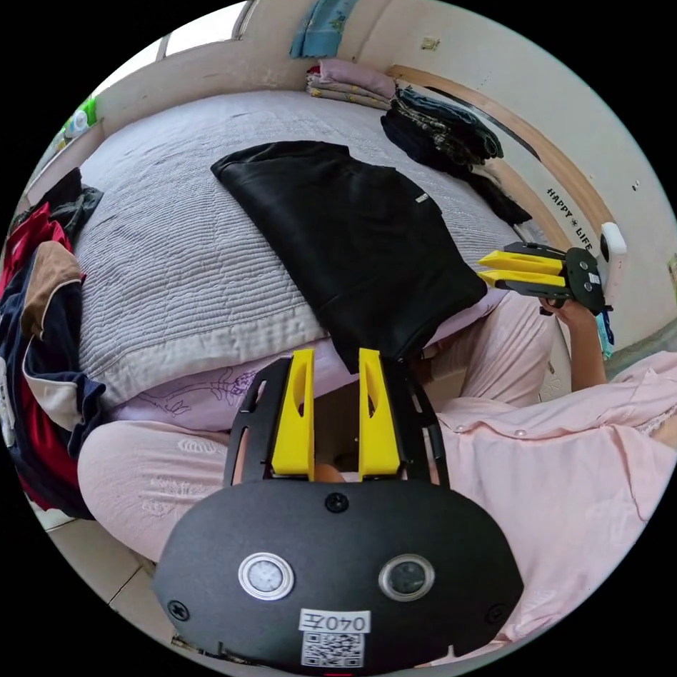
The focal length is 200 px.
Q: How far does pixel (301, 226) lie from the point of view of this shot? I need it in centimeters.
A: 25.2 centimeters
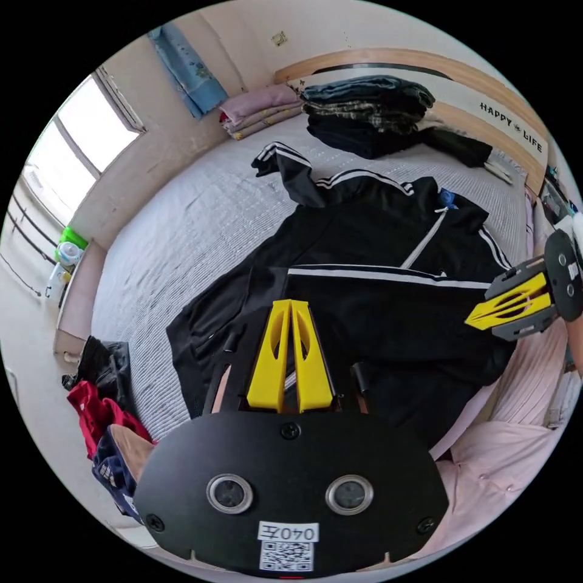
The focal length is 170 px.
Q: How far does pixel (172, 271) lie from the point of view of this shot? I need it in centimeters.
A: 48.9 centimeters
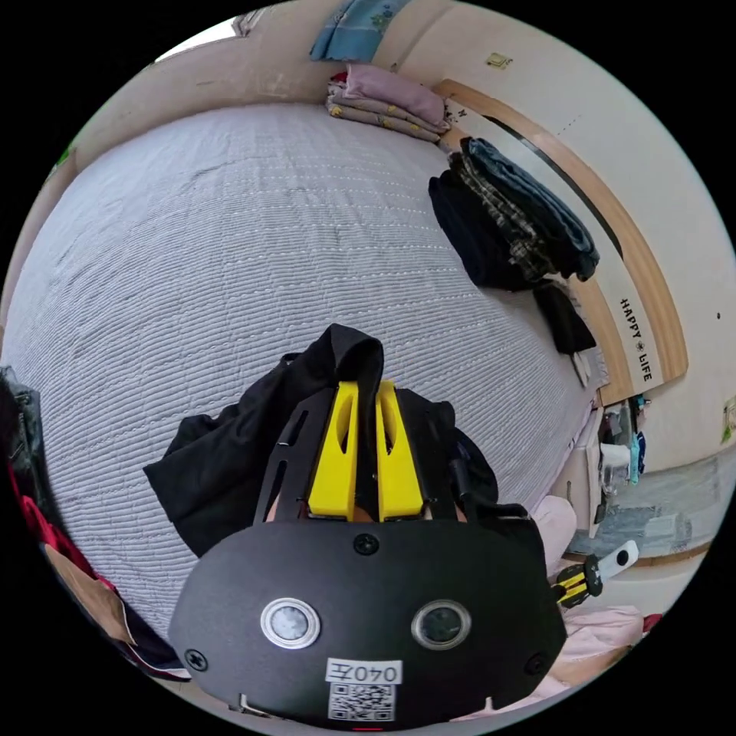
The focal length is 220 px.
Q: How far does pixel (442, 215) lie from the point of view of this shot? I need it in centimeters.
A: 53.4 centimeters
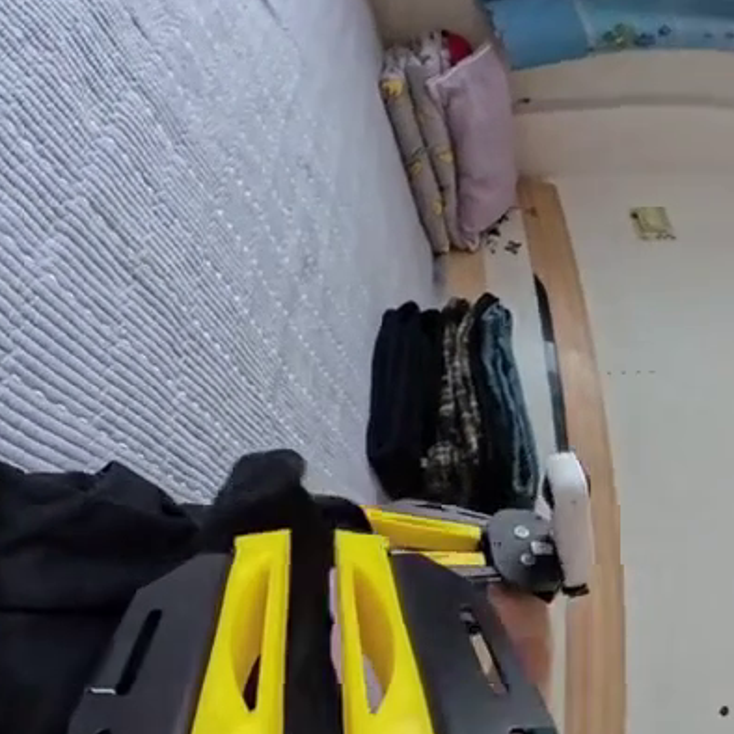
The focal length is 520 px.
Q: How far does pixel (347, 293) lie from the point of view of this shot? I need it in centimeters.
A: 101.4 centimeters
